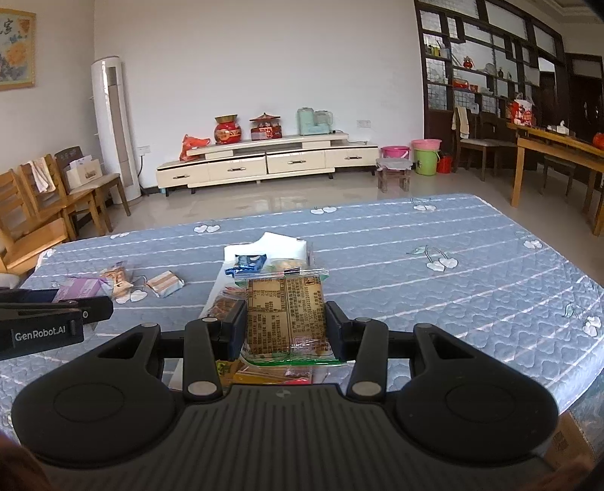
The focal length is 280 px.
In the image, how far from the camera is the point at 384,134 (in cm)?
292.5

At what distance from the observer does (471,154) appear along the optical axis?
2875 mm

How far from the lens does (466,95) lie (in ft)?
9.34

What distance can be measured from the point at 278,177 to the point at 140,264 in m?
2.52

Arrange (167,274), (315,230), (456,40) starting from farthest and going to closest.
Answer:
1. (456,40)
2. (315,230)
3. (167,274)

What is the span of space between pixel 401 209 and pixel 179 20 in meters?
3.11

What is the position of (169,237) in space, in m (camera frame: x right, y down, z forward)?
(-0.308, -0.003, 0.701)

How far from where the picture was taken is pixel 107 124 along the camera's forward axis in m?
2.40

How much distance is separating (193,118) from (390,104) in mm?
2203

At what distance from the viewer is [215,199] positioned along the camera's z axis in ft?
8.80

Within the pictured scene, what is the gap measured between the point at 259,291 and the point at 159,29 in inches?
135.23

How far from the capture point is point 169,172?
2790 millimetres

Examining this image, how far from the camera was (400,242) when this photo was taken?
0.57 m

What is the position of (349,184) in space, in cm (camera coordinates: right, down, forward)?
(62.1, -51.9, 269.0)

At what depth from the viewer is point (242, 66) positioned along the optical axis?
8.328 feet

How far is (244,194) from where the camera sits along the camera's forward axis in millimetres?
2730

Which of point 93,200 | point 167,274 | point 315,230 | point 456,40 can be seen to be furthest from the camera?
point 456,40

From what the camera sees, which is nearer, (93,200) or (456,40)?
(93,200)

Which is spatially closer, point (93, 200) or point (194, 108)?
point (93, 200)

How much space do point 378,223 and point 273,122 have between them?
2.42 metres

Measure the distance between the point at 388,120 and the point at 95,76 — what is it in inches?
131.06

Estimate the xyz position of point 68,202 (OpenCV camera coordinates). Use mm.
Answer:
(-1686, -276, 1687)

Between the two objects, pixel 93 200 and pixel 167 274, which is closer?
pixel 167 274
